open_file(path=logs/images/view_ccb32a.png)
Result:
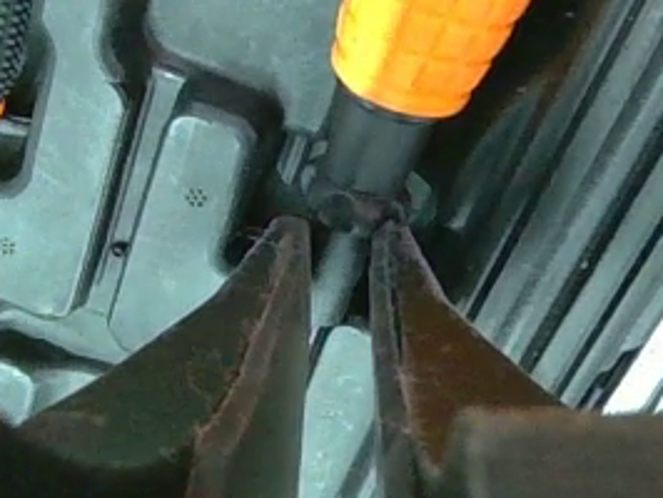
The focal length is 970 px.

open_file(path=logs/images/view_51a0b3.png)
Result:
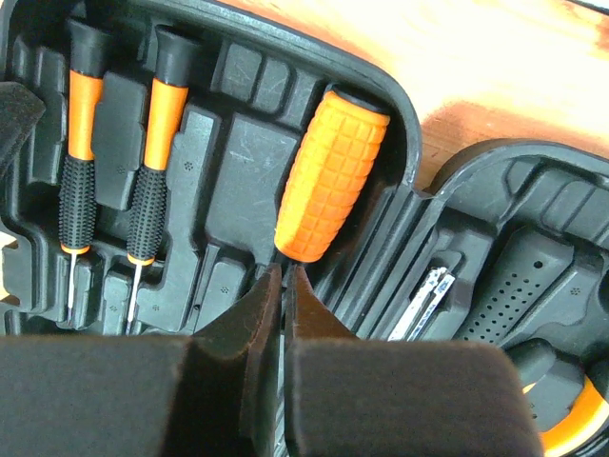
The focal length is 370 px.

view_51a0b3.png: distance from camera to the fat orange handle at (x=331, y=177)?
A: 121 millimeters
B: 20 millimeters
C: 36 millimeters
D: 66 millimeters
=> A
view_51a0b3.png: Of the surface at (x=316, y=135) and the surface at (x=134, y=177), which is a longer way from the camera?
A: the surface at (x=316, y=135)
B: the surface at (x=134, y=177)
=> B
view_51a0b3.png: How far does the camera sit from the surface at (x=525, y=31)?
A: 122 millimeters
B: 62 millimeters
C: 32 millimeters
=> A
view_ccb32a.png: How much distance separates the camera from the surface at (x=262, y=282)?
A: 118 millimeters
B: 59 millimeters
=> A
